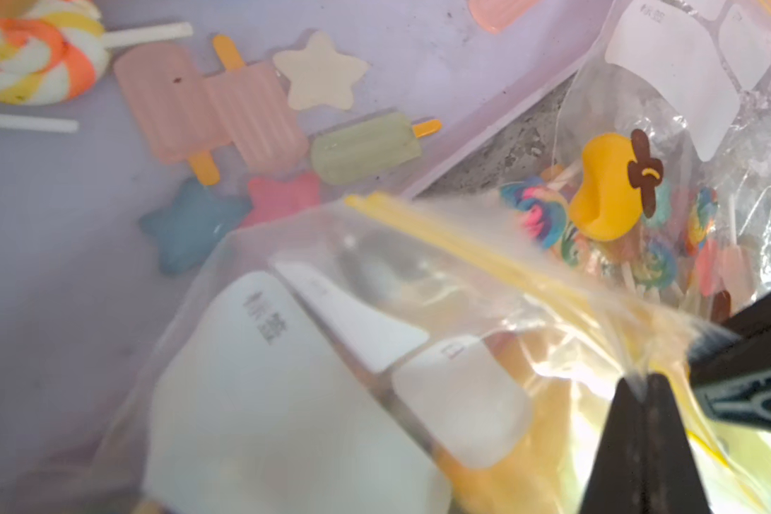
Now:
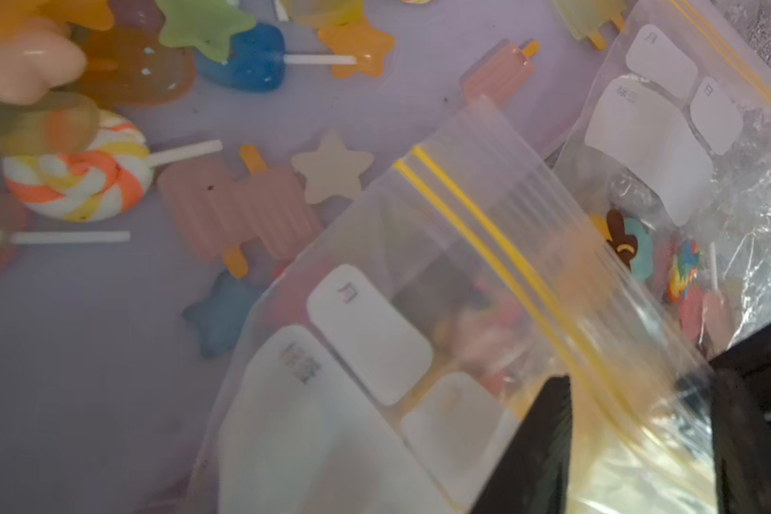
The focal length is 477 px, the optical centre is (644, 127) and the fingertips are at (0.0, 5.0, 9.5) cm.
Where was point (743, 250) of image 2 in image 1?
[761, 206]
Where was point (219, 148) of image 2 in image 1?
[188, 34]
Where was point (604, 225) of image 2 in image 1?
[629, 145]
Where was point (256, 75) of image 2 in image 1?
out of view
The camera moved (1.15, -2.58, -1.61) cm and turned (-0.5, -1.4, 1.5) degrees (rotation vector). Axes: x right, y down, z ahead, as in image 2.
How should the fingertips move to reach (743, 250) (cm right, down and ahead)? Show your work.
Match in image 1: (761, 206)
Lens distortion: small
Corrected for the turn = (761, 206) rotated by (0.5, 1.4, -1.5) degrees = (775, 199)
Parallax in y = 199 − 250 = -51 px
Pixels from centre = 199 − 127 = 72 px
Depth = (focal length × move down − pixels from centre × move ahead) / parallax = (477 × (-2.58) − 72 × (-1.61)) / (-51) = (-1230.66 − (-115.92)) / (-51) = -1114.74 / (-51) = 21.9 cm
Right of the camera ≈ 4.5 cm
Down from the camera ≈ 5.3 cm
Offset = (right, down, depth) − fingertips = (4.5, 5.3, 21.9) − (0.0, 5.0, 9.5) = (4.5, 0.3, 12.4) cm
Between the fingers? no
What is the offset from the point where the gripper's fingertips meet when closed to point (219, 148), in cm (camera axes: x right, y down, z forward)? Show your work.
Match in image 1: (188, 34)
Lens distortion: small
Corrected for the turn = (188, 34) rotated by (0.5, 1.4, -1.5) degrees = (207, 43)
Parallax in y = 43 − 148 = -105 px
Pixels from centre = 43 − 127 = -84 px
Depth = (focal length × move down − pixels from centre × move ahead) / parallax = (477 × (-2.58) − (-84) × (-1.61)) / (-105) = (-1230.66 − 135.24) / (-105) = -1365.9 / (-105) = 13.0 cm
Right of the camera = (x − centre x) × depth / focal length = (219 − 644) × 13.0 / 477 = -11.6 cm
Down from the camera = (y − centre y) × depth / focal length = (148 − 127) × 13.0 / 477 = 0.6 cm
Offset = (right, down, depth) − fingertips = (-11.6, 0.6, 13.0) − (0.0, 5.0, 9.5) = (-11.6, -4.4, 3.5) cm
Between the fingers? no
